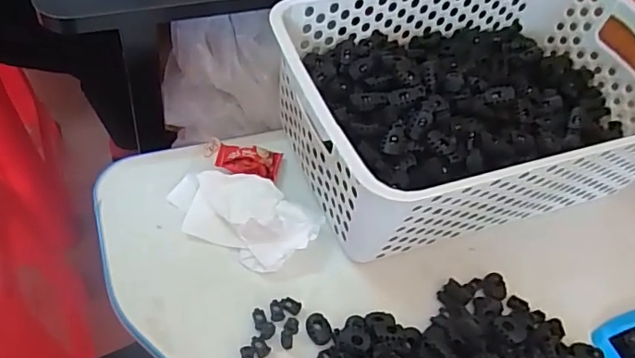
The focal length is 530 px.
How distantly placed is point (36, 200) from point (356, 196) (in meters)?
0.758

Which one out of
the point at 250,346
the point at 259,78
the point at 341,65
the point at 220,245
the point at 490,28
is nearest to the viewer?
the point at 250,346

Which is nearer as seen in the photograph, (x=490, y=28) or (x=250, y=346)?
(x=250, y=346)

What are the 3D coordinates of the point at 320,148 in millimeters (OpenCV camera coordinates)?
(0, -22, 402)

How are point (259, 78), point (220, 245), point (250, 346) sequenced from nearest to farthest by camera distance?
point (250, 346) → point (220, 245) → point (259, 78)

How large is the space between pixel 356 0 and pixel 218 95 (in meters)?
0.157

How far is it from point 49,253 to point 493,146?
31.29 inches

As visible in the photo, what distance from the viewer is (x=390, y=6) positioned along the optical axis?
1.592 feet

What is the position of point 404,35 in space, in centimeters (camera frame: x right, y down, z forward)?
(7.7, -13.1, 51.8)

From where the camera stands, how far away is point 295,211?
422 millimetres

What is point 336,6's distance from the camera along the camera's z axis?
459 millimetres

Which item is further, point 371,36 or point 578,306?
point 371,36

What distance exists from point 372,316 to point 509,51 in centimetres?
30.5

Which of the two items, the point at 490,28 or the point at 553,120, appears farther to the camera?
the point at 490,28

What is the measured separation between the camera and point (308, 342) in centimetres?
37.6

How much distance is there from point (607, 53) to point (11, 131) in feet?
2.793

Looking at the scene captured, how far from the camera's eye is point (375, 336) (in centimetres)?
37.1

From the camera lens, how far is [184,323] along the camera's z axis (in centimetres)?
36.7

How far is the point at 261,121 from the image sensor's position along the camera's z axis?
1.705 ft

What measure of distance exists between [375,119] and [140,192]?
0.202 meters

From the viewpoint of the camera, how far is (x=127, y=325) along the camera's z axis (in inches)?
14.11

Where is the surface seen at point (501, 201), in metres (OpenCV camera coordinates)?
(0.133, 0.018, 0.413)

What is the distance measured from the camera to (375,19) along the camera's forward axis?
488mm
